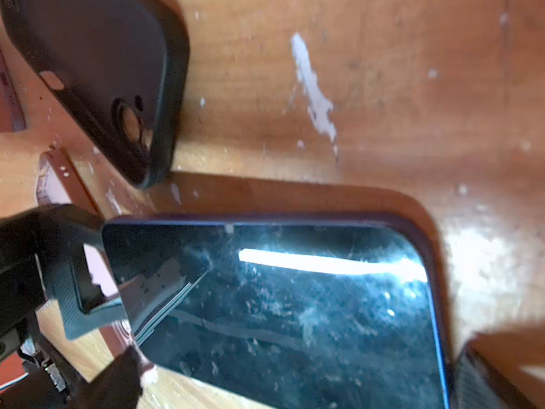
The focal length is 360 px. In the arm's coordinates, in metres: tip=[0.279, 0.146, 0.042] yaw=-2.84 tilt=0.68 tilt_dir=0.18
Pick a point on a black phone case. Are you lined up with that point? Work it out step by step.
Black phone case: pixel (87, 34)
Spot straight below the gripper: (329, 326)
Offset right in the image ≈ -0.138 m
Offset up in the image ≈ 0.072 m
Image right, in the arm's axes = (cos(yaw), sin(yaw)) = (cos(-2.84), sin(-2.84)) = (-0.955, -0.297)
Image up, in the arm's axes = (-sin(yaw), cos(yaw)) = (0.297, -0.955)
Move = offset right × image right + offset up × image up = -0.138 × (-0.955, -0.297) + 0.072 × (0.297, -0.955) = (0.153, -0.028) m
Goal = tip + move = (0.279, 0.146) + (0.153, -0.028) = (0.432, 0.118) m
Distance to move = √(0.153² + (-0.028)²) = 0.156 m
Lined up (within 0.02 m)? 0.156 ≥ 0.02, so no
